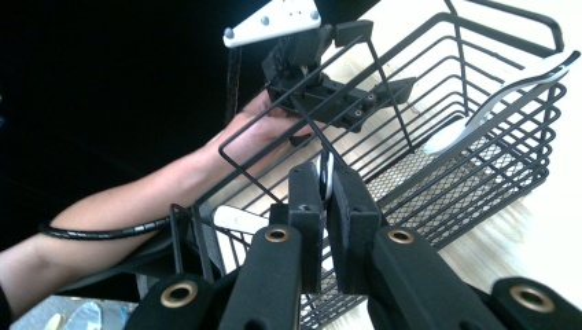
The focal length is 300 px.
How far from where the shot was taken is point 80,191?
3.616 ft

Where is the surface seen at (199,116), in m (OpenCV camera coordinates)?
(-0.356, -0.190, 1.167)

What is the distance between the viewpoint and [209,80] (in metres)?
1.076

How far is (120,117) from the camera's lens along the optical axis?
1065 millimetres

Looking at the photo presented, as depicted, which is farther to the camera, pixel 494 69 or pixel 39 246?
pixel 39 246

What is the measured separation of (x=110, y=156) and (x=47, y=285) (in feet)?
3.102

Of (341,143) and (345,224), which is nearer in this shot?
(345,224)

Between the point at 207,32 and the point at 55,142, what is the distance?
674 millimetres

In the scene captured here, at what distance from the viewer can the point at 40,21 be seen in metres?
0.786

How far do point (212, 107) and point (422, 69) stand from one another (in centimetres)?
94.7

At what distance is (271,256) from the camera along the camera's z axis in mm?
65

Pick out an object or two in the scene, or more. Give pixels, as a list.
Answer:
- thin white handle [327, 171]

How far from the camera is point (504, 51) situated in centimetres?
29.0

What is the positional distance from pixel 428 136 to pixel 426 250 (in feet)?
0.794

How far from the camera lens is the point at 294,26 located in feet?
0.718

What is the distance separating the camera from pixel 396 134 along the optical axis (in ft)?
0.954

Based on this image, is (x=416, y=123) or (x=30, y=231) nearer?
(x=416, y=123)

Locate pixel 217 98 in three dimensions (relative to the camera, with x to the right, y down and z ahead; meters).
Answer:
(-0.278, -0.253, 1.135)
